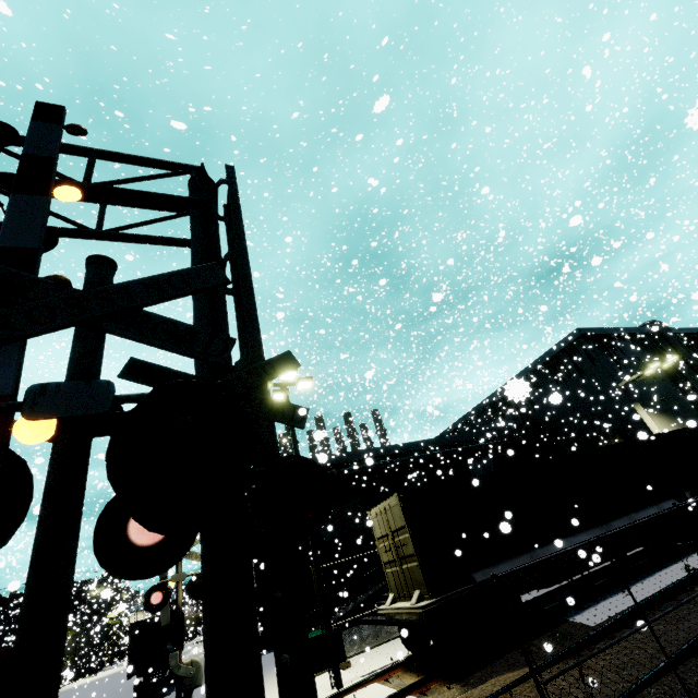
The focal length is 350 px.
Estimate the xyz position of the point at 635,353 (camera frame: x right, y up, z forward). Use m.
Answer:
(28.71, -0.49, 35.00)

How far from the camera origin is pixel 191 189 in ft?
18.0

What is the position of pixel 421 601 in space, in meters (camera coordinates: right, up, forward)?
(1.88, -6.54, 9.04)

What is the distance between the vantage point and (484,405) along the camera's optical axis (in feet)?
141

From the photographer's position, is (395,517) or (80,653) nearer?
(395,517)

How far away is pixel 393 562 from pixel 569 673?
16.9ft

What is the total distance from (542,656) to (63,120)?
41.0ft

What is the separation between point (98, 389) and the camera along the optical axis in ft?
6.81

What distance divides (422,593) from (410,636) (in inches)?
82.5

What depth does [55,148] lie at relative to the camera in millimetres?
3357

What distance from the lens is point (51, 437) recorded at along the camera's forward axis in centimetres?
212

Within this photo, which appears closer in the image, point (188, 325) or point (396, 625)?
point (188, 325)

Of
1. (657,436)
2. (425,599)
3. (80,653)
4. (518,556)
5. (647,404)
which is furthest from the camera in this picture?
(80,653)

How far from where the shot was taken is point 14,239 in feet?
8.66

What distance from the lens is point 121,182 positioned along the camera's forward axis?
508 centimetres

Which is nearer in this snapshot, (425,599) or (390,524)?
(425,599)

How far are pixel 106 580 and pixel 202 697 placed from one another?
62.5 meters

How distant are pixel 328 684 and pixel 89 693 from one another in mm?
35740

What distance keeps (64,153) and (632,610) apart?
46.6 feet

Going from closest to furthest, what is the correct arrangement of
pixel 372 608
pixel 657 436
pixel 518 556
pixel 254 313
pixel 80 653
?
pixel 254 313, pixel 518 556, pixel 657 436, pixel 372 608, pixel 80 653

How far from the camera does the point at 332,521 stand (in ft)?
85.7

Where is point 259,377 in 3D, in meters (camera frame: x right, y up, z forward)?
(-0.95, -0.31, 3.70)

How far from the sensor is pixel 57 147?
11.1 ft
